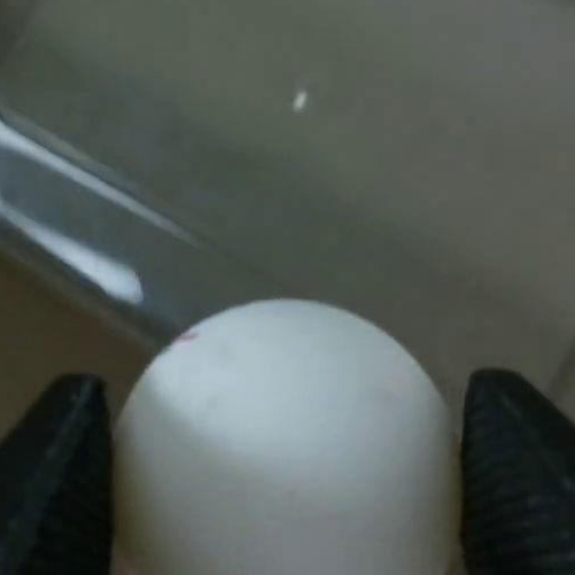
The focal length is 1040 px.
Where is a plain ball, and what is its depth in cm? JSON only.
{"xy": [286, 444], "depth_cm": 9.8}
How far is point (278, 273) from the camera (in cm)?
26.5
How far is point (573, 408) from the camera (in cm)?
24.1
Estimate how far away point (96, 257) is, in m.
0.279
